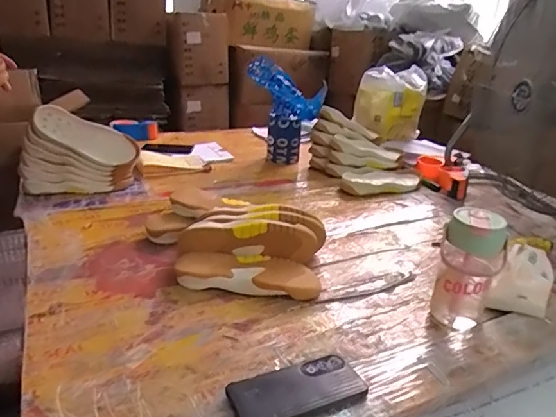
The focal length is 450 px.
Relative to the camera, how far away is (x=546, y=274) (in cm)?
78.8

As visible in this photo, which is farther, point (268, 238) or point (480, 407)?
point (268, 238)

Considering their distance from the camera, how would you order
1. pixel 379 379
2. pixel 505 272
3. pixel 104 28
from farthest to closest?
pixel 104 28
pixel 505 272
pixel 379 379

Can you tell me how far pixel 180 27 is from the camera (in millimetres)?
2652

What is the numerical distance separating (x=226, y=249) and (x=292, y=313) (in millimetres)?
178

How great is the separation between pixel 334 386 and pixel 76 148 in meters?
0.845

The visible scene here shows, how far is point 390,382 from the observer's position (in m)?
0.598

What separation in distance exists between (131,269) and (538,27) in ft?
3.681

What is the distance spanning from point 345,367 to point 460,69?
2.322 meters

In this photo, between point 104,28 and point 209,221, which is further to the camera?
point 104,28

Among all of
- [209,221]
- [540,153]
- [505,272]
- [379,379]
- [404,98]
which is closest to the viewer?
[379,379]

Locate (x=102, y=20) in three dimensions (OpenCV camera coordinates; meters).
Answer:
(-0.966, -1.033, 2.493)

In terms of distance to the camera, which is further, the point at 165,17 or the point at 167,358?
the point at 165,17

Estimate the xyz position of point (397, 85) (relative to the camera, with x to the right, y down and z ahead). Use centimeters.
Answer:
(42.3, -43.9, 161.1)

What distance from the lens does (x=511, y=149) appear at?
2048 millimetres

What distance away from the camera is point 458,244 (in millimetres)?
694

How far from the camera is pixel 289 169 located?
55.65 inches

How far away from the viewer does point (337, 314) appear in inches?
29.24

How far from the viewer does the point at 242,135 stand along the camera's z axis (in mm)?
1771

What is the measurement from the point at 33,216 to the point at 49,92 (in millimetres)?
1427

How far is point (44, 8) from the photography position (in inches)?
93.68

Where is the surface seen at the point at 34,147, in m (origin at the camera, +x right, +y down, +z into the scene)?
(-0.563, -0.141, 1.050)

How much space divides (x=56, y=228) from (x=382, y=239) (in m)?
0.701
